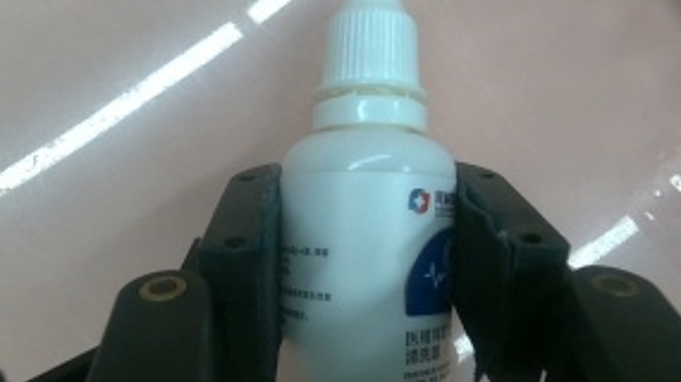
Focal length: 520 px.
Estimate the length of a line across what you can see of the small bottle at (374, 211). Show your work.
Physical span: about 3.0 cm
Opposite edges: (282, 209), (451, 213)
Span in pixels = sqrt((451 - 282)^2 + (213 - 209)^2) = 169 px
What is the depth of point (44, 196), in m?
0.107
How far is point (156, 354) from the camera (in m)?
0.063
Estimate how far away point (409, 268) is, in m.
0.086
